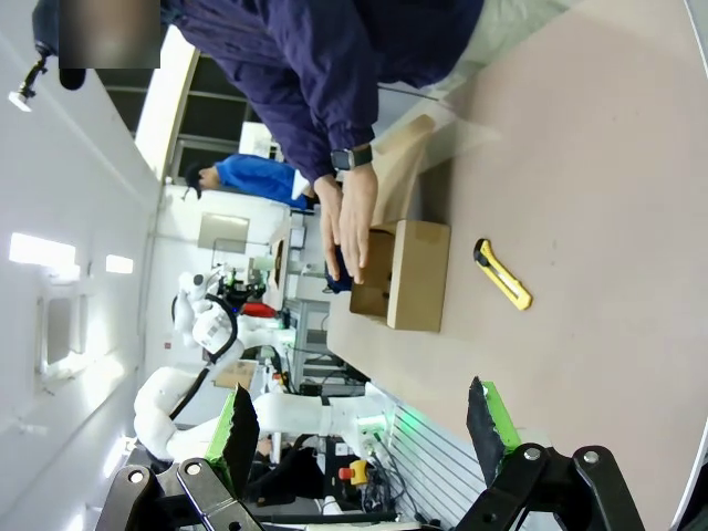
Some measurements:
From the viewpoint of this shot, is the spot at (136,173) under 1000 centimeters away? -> Yes.
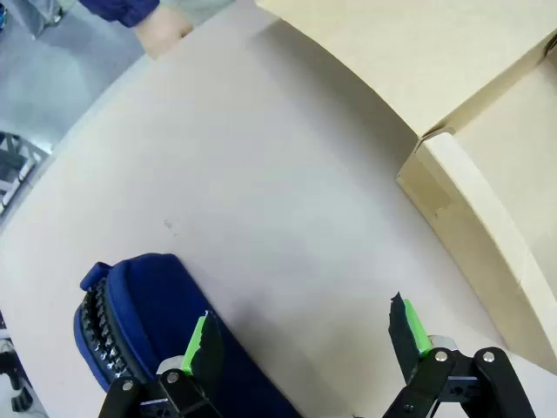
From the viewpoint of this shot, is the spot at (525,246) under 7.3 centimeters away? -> No.
